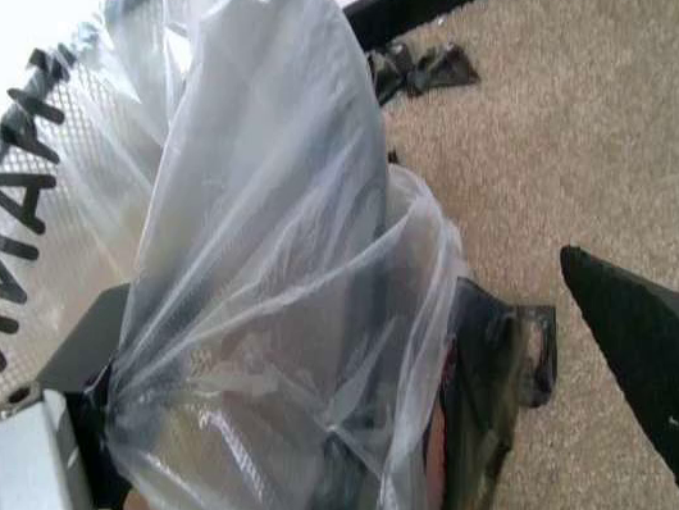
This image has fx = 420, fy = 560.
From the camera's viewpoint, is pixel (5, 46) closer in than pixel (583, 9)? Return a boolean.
False
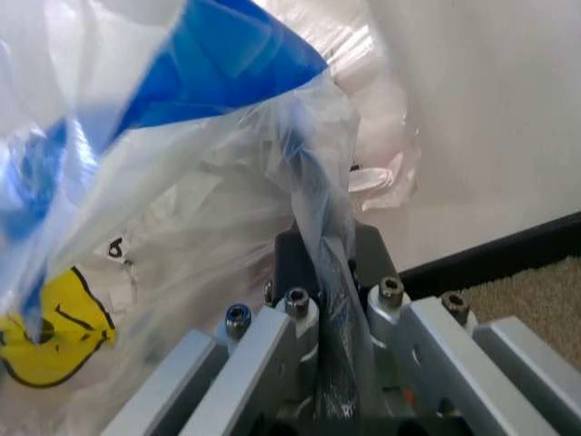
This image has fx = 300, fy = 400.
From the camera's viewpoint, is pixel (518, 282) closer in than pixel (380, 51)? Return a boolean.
False
